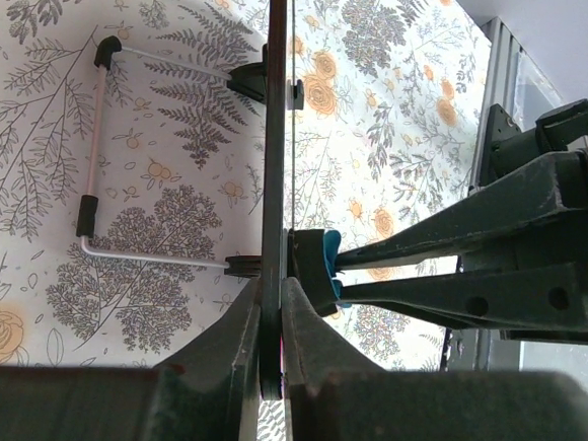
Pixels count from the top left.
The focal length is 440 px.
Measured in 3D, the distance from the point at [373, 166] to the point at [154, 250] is 24.9 cm.
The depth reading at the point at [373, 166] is 44.9 cm.
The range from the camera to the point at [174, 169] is 31.4 cm.
